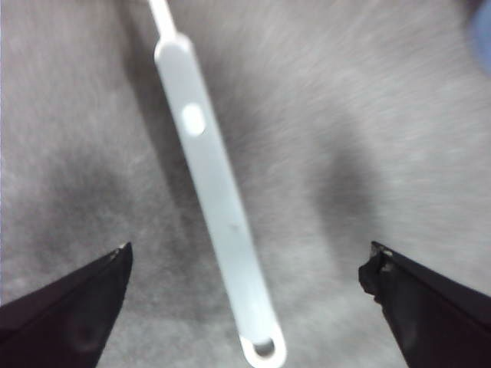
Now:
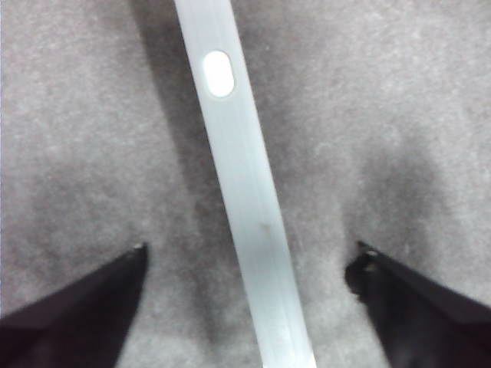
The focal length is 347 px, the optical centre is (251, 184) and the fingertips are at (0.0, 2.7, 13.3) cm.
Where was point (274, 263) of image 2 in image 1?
[244, 255]
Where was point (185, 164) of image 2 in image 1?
[172, 186]
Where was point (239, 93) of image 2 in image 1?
[210, 132]
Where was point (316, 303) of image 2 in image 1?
[278, 286]
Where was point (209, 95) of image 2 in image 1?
[188, 135]
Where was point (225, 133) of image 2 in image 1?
[201, 161]
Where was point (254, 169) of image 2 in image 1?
[223, 186]
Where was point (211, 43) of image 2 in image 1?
[187, 98]
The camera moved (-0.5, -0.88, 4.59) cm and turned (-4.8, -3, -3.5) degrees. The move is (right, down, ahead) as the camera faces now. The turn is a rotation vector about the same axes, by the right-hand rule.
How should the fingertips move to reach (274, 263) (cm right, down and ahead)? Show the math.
Match in image 1: (244, 255)
Lens distortion: small
Without the rotation = (244, 255) rotated by (4.8, 3, 3.5) degrees = (259, 225)
Parallax in y = 225 - 263 = -38 px
Pixels from centre = 225 - 184 = 41 px
Depth = (focal length * move down - pixels from centre * move ahead) / parallax = (347 * (-0.88) - 41 * 4.59) / (-38) = (-305.36 - 188.19) / (-38) = -493.55 / (-38) = 13.0 cm
Right of the camera = (x - centre x) * depth / focal length = (274 - 251) * 13.0 / 347 = 0.9 cm
Down from the camera = (y - centre y) * depth / focal length = (263 - 184) * 13.0 / 347 = 3.0 cm
Offset = (right, down, depth) - fingertips = (0.9, 3.0, 13.0) - (0.0, 2.7, 13.3) = (0.9, 0.3, -0.3) cm
Between the fingers? yes
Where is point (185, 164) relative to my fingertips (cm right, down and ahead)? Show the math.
Match in image 1: (172, 186)
Lens distortion: small
Without the rotation = (172, 186) rotated by (4.8, 3, 3.5) degrees = (192, 153)
Parallax in y = 153 - 164 = -11 px
Pixels from centre = 153 - 184 = -31 px
Depth = (focal length * move down - pixels from centre * move ahead) / parallax = (347 * (-0.88) - (-31) * 4.59) / (-11) = (-305.36 - (-142.29)) / (-11) = -163.07 / (-11) = 14.8 cm
Right of the camera = (x - centre x) * depth / focal length = (185 - 251) * 14.8 / 347 = -2.8 cm
Down from the camera = (y - centre y) * depth / focal length = (164 - 184) * 14.8 / 347 = -0.9 cm
Offset = (right, down, depth) - fingertips = (-2.8, -0.9, 14.8) - (0.0, 2.7, 13.3) = (-2.8, -3.6, 1.5) cm
Between the fingers? no
